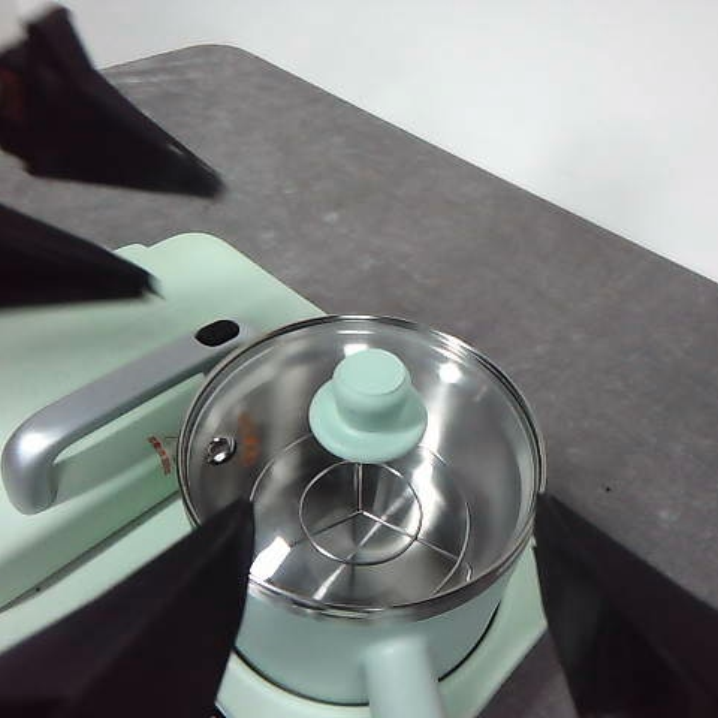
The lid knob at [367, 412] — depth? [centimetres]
Approximately 26.0cm.
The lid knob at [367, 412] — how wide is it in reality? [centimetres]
4.5cm
